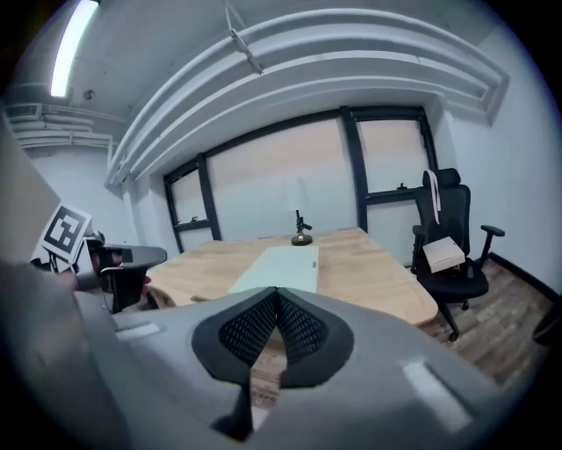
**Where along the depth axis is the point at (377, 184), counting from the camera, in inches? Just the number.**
40.1

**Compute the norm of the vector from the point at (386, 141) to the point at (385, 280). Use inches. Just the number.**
50.3

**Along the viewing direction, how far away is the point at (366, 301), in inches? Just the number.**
10.5

